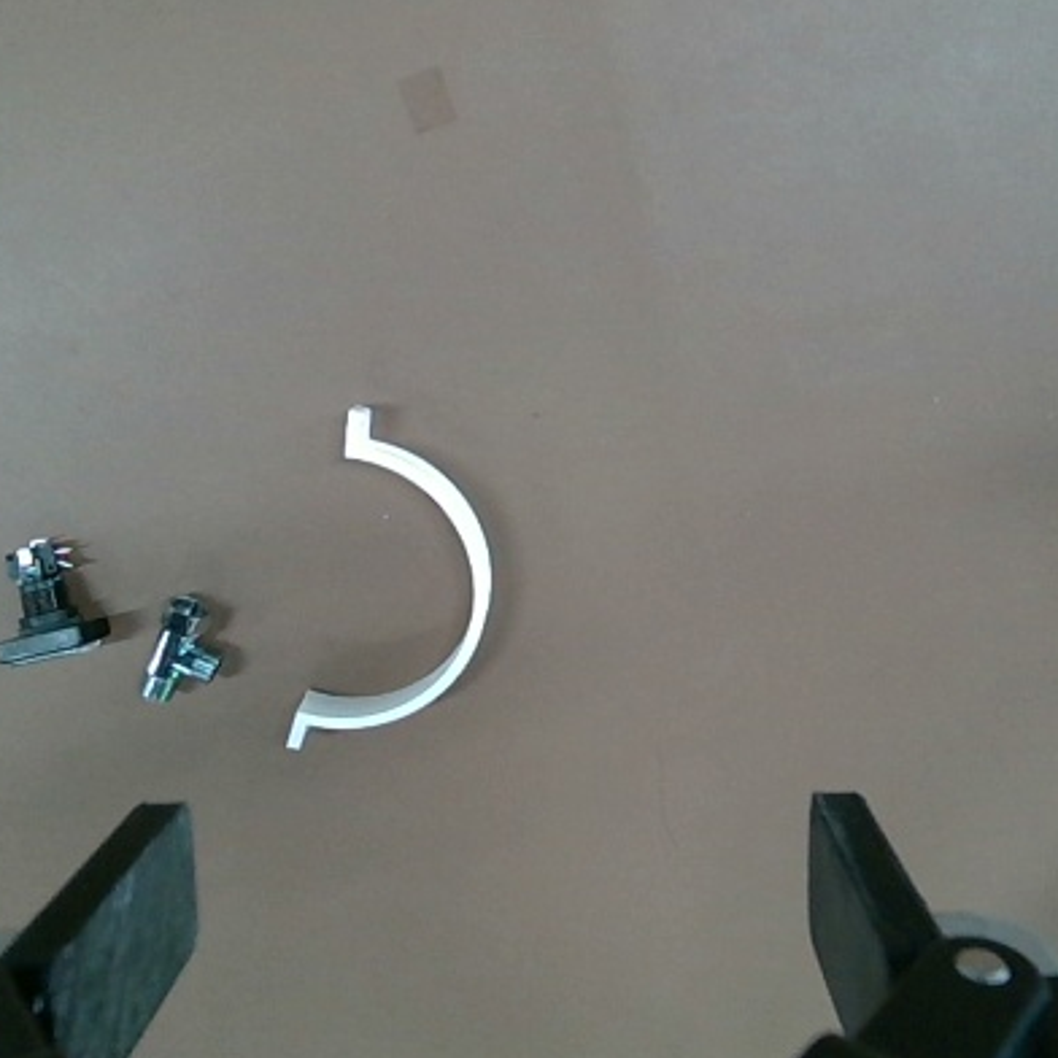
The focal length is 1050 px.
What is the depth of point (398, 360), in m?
0.563
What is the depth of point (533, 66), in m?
0.539
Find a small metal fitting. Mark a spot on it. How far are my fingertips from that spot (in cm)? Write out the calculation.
Where the fingertips would meet: at (506, 823), depth ≈ 16.4 cm
Small metal fitting: at (176, 657), depth ≈ 57.2 cm
Ahead = object depth - fingertip depth = 57.2 - 16.4 = 40.8 cm
Right of the fingertips ≈ -20.7 cm
Down from the fingertips ≈ 6.4 cm
Total distance = sqrt(ahead^2 + right^2 + down^2) = sqrt(40.8^2 + (-20.7)^2 + 6.4^2) = 46.2 cm
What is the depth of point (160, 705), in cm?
59.2
